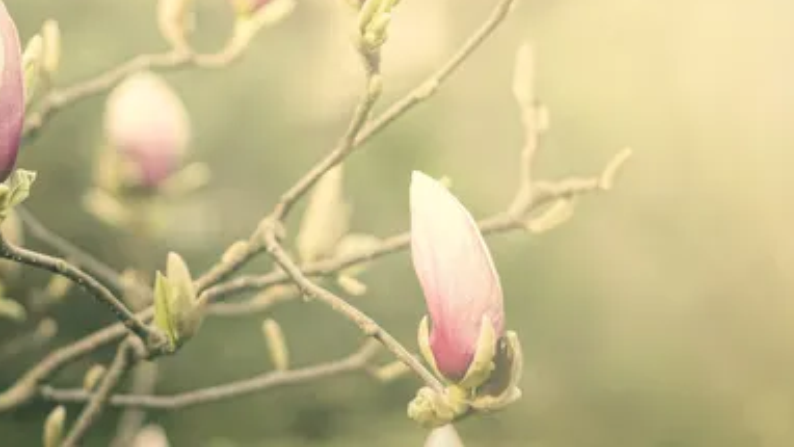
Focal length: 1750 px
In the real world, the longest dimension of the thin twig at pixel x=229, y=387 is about 12 cm.
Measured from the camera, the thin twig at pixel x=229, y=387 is 60 cm away.
